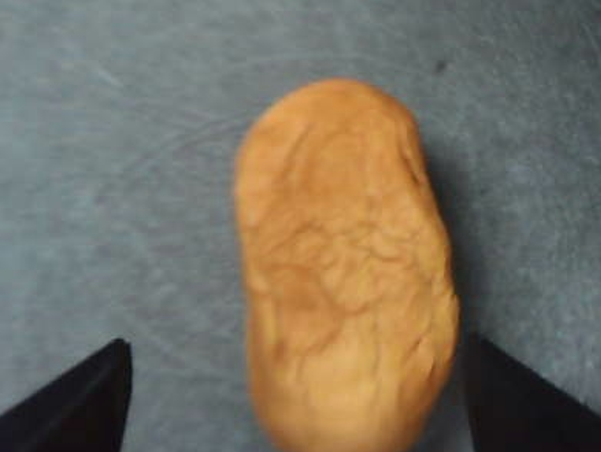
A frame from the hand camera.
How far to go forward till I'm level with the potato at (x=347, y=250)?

32 millimetres.

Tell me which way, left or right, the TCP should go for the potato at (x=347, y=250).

Right.

